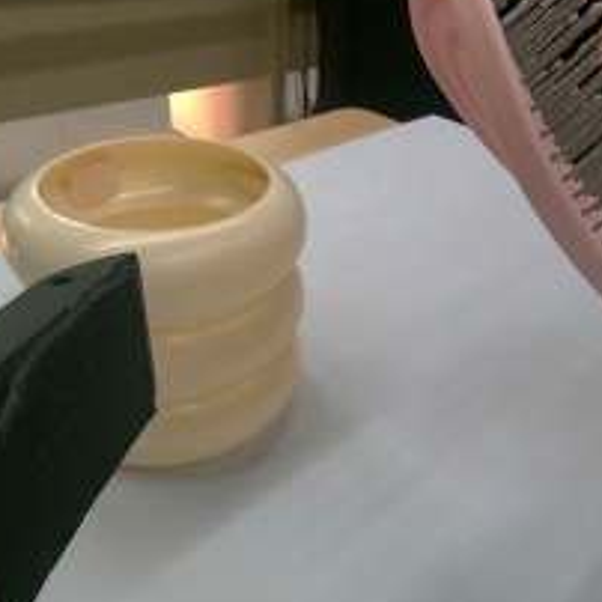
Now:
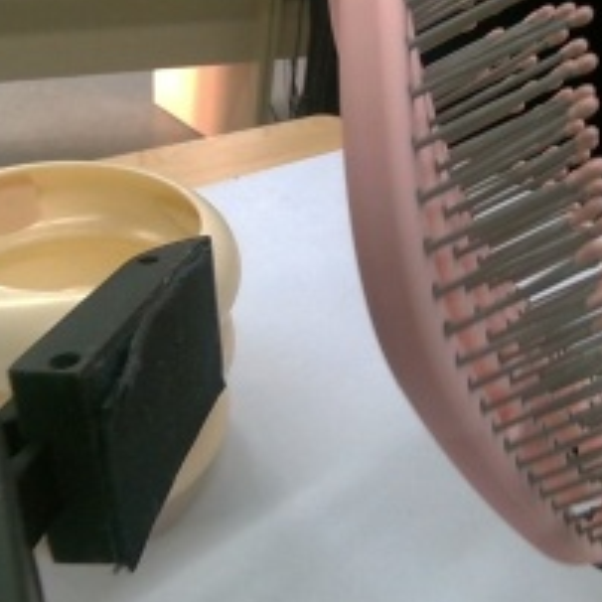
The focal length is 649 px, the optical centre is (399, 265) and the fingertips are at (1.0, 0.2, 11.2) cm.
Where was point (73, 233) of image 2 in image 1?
[150, 205]
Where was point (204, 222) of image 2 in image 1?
[272, 182]
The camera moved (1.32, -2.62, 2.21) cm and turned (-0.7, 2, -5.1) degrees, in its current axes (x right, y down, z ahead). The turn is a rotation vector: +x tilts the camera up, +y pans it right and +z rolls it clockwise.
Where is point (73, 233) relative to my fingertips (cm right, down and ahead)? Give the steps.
In image 1: (150, 205)
Lens distortion: small
With the camera's turn undone = (150, 205) rotated by (0.7, -2, 5.1) degrees = (130, 173)
Parallax in y = 173 - 233 = -60 px
Pixels from centre = 173 - 265 = -92 px
Depth = (focal length * move down - pixels from centre * move ahead) / parallax = (649 * (-2.62) - (-92) * 2.21) / (-60) = (-1700.38 - (-203.32)) / (-60) = -1497.06 / (-60) = 25.0 cm
Right of the camera = (x - centre x) * depth / focal length = (73 - 399) * 25.0 / 649 = -12.6 cm
Down from the camera = (y - centre y) * depth / focal length = (233 - 265) * 25.0 / 649 = -1.2 cm
From the fingertips = (right, down, depth) - fingertips = (-12.6, -1.2, 25.0) - (1.0, 0.2, 11.2) = (-13.6, -1.4, 13.8) cm
Is that point where the fingertips would close? no
